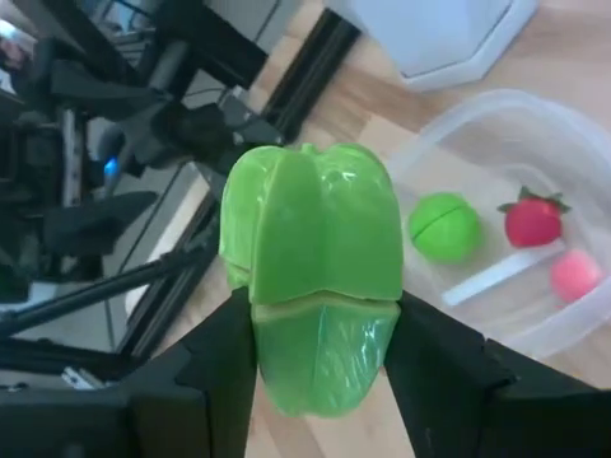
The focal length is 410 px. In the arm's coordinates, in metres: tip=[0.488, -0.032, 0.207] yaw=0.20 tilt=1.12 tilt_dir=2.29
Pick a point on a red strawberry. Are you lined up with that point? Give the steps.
Red strawberry: pixel (533, 224)
Where the gripper would land if it went straight down: (319, 301)
Error right in the picture ~ 0.021 m
Error up in the picture ~ 0.094 m
Picture right, in the arm's axes = (cos(yaw), sin(yaw)) = (cos(0.20), sin(0.20)) = (0.980, 0.199)
Picture up, in the arm's axes = (-sin(yaw), cos(yaw)) = (-0.199, 0.980)
Move = error right * picture right + error up * picture up = 0.021 * (0.980, 0.199) + 0.094 * (-0.199, 0.980) = (0.002, 0.096) m
New position = tip + move = (0.488, -0.032) + (0.002, 0.096) = (0.490, 0.064) m
Length of the move = sqrt(0.002**2 + 0.096**2) = 0.096 m
Lined up (within 0.02 m)? 0.096 >= 0.02, so no
